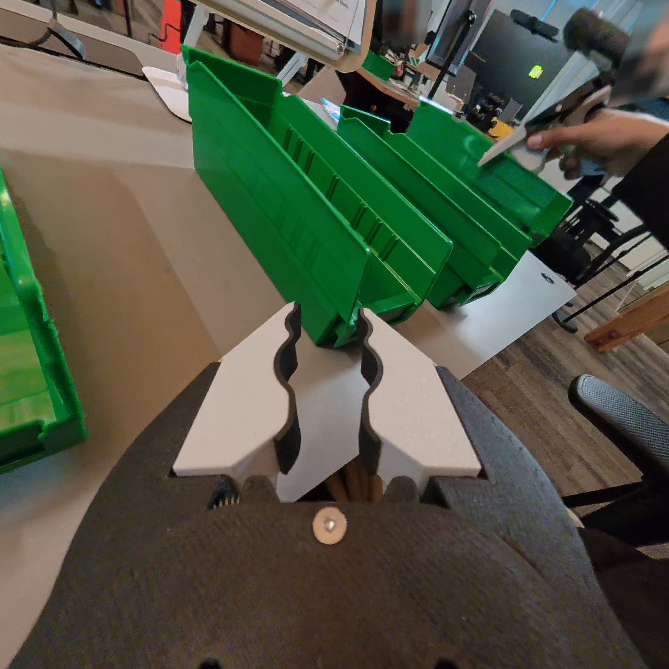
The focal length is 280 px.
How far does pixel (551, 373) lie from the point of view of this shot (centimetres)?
185

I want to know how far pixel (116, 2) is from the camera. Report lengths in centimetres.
265

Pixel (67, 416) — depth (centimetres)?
10

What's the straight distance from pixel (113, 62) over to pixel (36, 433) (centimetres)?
55

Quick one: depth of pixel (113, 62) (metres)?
0.40

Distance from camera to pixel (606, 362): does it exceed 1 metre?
Yes.

